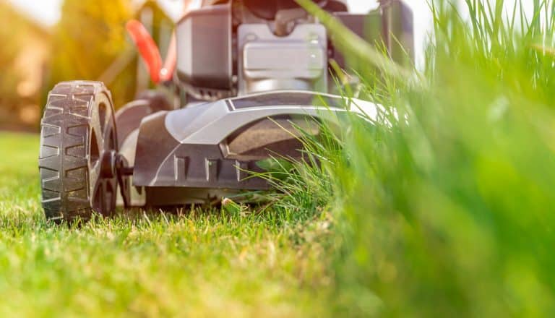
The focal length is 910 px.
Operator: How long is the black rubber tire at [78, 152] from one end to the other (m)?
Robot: Lengthwise, the black rubber tire at [78, 152] comes in at around 0.195 m.
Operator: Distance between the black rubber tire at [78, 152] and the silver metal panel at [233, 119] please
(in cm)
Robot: The estimated distance from the silver metal panel at [233, 119] to the black rubber tire at [78, 152] is 23.7 cm.
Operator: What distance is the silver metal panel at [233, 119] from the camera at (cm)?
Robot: The silver metal panel at [233, 119] is at a depth of 135.0 cm.
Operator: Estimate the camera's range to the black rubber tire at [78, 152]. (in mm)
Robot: The black rubber tire at [78, 152] lies at roughly 1247 mm from the camera.
